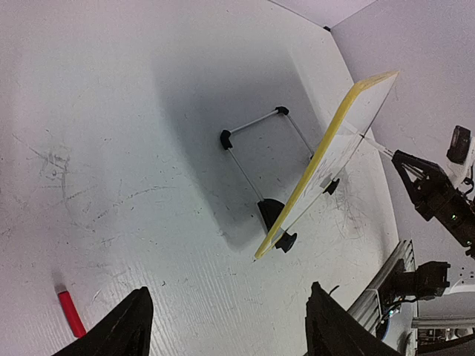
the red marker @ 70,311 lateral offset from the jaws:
Left: 137 mm
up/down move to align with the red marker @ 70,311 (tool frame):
Down: 89 mm
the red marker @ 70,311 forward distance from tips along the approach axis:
34 mm
